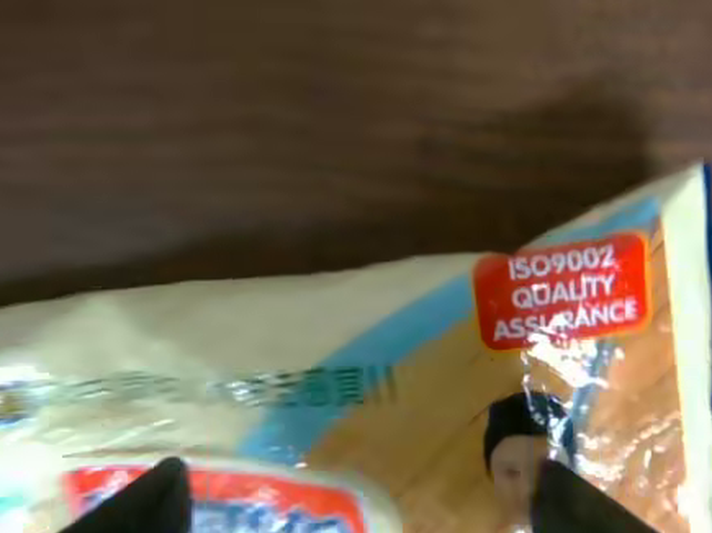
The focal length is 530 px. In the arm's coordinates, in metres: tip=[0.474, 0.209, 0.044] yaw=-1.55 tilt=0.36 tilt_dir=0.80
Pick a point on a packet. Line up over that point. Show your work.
Packet: pixel (488, 368)
Going straight down, the gripper lands at: (404, 396)
Offset right in the image ≈ 0.021 m
Offset up in the image ≈ 0.019 m
Image right, in the arm's axes = (cos(yaw), sin(yaw)) = (cos(-1.55), sin(-1.55)) = (0.021, -1.000)
Image up, in the arm's axes = (-sin(yaw), cos(yaw)) = (1.000, 0.021)
Move = offset right · image right + offset up · image up = 0.021 · (0.021, -1.000) + 0.019 · (1.000, 0.021) = (0.019, -0.021) m
Target = tip + move = (0.474, 0.209) + (0.019, -0.021) = (0.493, 0.188) m
Distance to move = √(0.019² + (-0.021)²) = 0.028 m
Already lined up (within 0.02 m)? 0.028 ≥ 0.02, so no
